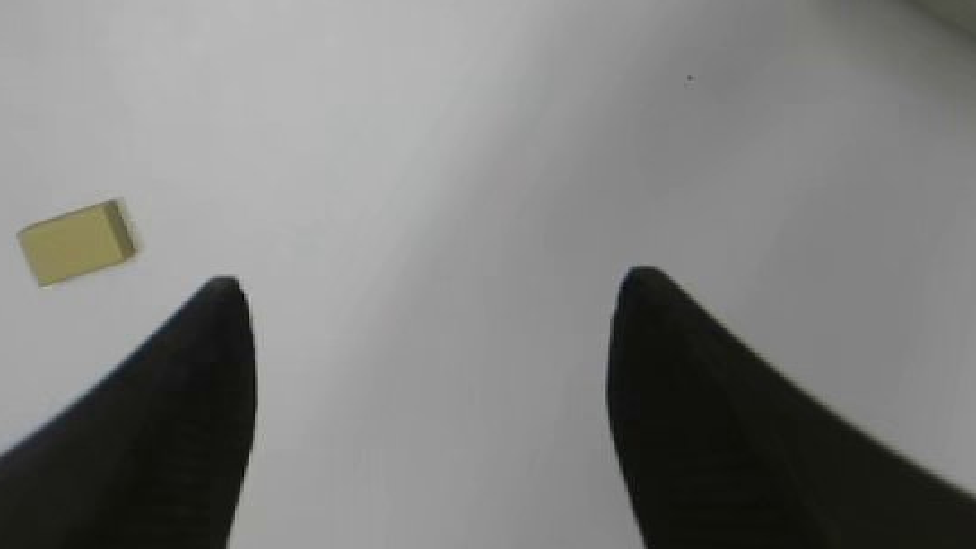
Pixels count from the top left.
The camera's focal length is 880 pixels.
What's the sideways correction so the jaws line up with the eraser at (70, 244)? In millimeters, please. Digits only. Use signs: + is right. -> -124
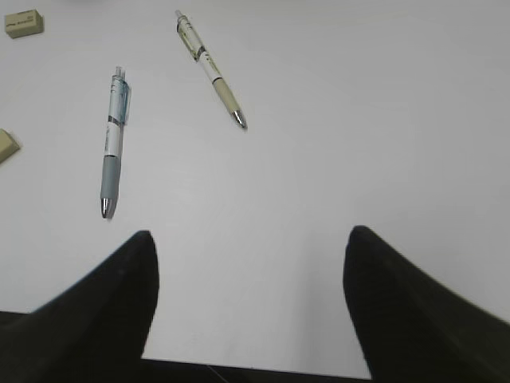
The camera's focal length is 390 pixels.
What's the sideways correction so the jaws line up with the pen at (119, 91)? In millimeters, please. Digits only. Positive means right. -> -118
